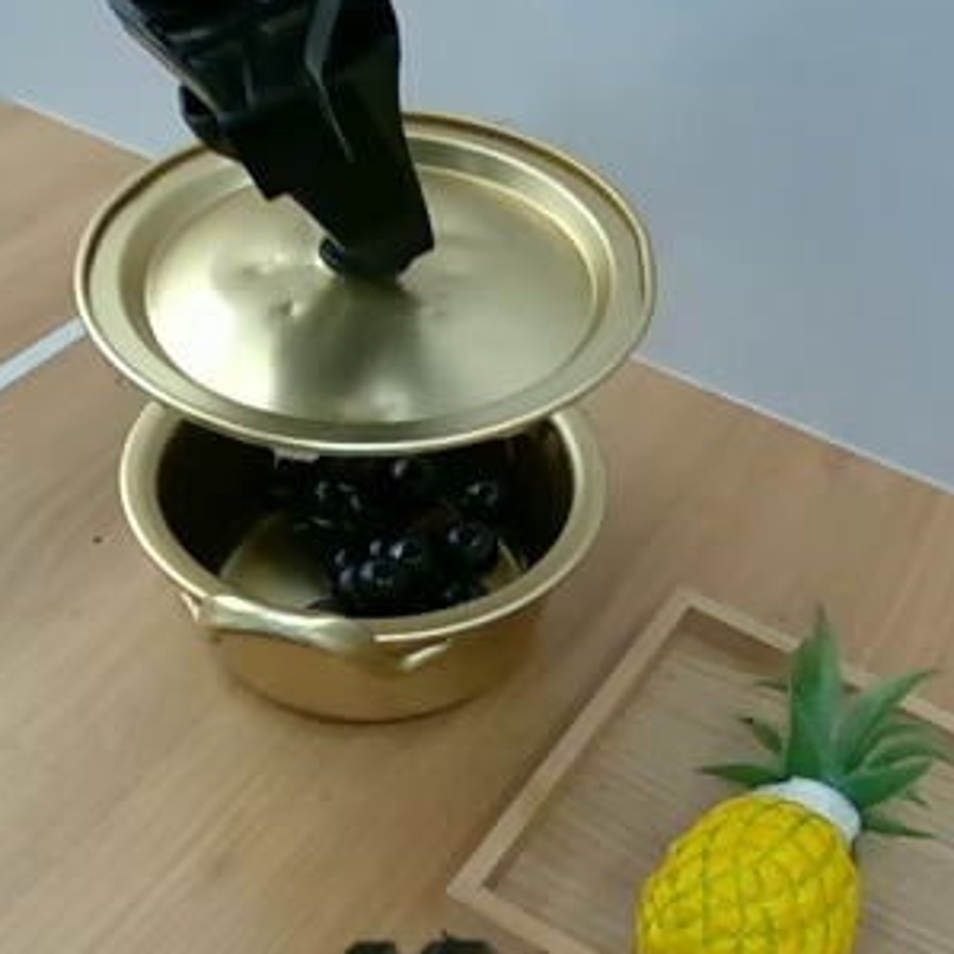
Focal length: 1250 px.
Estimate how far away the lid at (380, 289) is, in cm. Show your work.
Real size ≈ 16.7 cm
Opposite edges: (93, 335), (644, 247)
Apparent size = sqrt((644 - 93)^2 + (335 - 247)^2) = 558 px
Distance = focal length * real size / apparent size = 1250 * 16.7 / 558 = 37.4 cm
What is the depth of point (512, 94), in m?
0.54
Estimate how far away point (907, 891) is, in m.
0.41
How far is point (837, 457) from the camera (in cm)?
56.6
